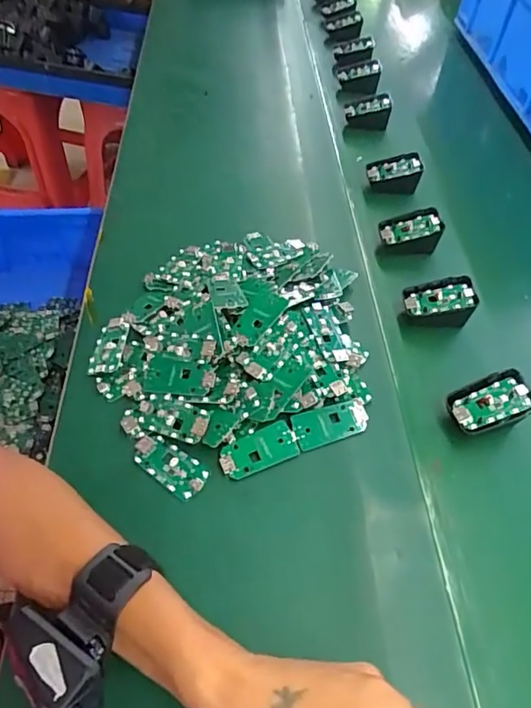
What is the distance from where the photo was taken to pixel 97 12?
4.926 ft

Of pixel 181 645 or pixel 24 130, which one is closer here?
pixel 181 645

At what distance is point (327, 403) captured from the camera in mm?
448

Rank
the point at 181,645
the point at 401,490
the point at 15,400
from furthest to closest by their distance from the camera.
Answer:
the point at 15,400, the point at 401,490, the point at 181,645

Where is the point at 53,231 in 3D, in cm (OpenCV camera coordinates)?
(-42.0, -24.3, 103.5)

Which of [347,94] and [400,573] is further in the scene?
[347,94]

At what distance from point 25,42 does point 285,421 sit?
1.291 meters

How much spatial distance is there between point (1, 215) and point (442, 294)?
0.858 meters

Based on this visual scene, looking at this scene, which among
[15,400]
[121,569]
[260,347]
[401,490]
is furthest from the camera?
[15,400]

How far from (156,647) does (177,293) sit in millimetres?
327

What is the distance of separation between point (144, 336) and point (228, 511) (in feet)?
0.610

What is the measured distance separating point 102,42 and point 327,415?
1.537 m

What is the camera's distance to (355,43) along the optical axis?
90.9 centimetres

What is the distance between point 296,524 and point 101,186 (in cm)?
149.1

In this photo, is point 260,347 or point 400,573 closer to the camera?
point 400,573

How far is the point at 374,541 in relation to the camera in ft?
1.253

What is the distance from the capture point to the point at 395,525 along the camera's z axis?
39.0cm

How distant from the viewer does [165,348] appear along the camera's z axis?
0.470 m

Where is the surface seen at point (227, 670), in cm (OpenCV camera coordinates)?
(-1.9, 16.0, 26.4)

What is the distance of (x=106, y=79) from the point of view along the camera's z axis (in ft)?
4.080

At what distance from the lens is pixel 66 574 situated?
1.021 feet

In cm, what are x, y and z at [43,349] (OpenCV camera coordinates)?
(-38.4, -0.8, 90.3)

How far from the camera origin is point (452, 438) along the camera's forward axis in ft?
1.545
